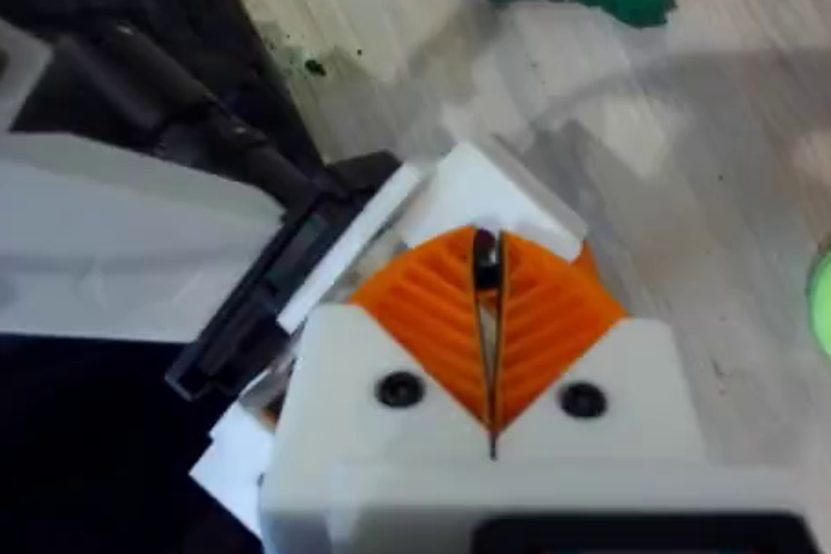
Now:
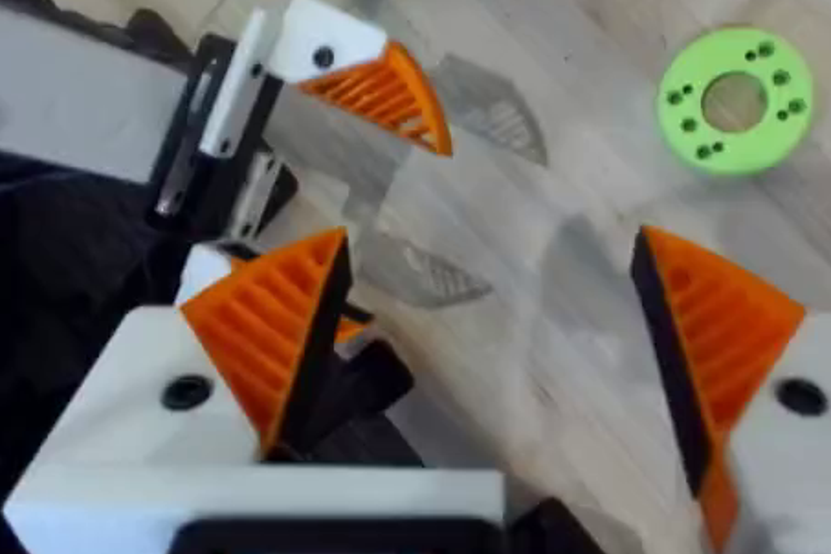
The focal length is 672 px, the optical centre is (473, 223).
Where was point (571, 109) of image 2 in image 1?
[705, 238]
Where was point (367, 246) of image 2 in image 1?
hidden
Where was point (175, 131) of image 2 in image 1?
[244, 283]
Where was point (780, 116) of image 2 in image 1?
out of view
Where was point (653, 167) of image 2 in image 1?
[780, 336]
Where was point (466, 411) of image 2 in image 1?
hidden
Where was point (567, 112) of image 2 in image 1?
[699, 241]
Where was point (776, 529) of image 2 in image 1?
out of view
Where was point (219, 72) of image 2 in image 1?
[326, 233]
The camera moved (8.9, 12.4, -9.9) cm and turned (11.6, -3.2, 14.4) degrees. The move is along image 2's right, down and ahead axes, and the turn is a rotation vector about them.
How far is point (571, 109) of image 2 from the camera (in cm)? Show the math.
In image 1: (705, 238)
Lens distortion: small
Corrected for the turn = (705, 238) rotated by (-11.6, 3.2, -14.4) degrees = (766, 311)
Disparity in y = 311 - 109 = 202 px
Pixels from centre = 311 - 223 = 88 px
Depth = (focal length · move down - pixels from centre · move ahead) / disparity = (672 · 12.4 - 88 · (-9.9)) / 202 = (8332.8 - (-871.2)) / 202 = 9204 / 202 = 45.6 cm
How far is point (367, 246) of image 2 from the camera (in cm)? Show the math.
In image 1: hidden, so can't triangulate
Estimated depth ≈ 51.1 cm
